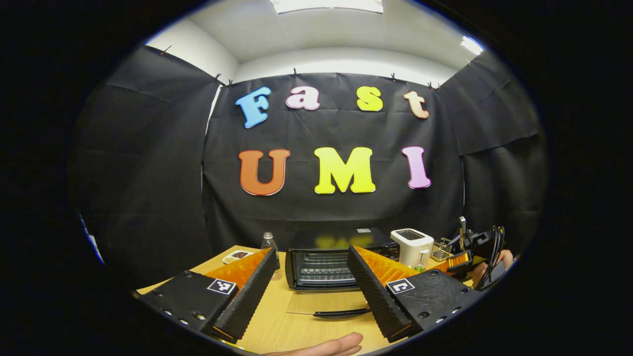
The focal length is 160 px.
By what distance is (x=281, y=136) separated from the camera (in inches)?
36.05

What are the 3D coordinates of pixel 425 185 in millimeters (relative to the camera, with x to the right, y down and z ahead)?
(676, 28, 800)

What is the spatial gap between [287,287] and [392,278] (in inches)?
19.69

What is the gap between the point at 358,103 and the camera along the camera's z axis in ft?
3.000

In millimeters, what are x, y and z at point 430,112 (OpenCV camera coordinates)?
(855, -576, 828)

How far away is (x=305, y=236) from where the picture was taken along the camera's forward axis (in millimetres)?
515

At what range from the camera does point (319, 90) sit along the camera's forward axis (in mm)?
943

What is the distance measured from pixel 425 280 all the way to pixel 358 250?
0.258 ft

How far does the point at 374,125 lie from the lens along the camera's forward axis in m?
0.892

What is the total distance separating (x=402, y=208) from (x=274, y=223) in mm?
735

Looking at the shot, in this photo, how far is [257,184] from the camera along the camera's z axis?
0.864 m

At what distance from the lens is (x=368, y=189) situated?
0.860 metres

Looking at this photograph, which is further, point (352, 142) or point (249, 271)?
point (352, 142)

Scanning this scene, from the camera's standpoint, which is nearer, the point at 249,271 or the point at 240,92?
the point at 249,271

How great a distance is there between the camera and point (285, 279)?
470mm

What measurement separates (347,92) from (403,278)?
1164mm

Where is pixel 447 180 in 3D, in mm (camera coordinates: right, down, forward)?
(862, -6, 757)

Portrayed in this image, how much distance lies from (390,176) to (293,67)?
51.25 inches

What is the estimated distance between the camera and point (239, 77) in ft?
3.413

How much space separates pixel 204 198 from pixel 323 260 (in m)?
0.795

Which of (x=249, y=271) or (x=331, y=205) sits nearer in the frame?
(x=249, y=271)
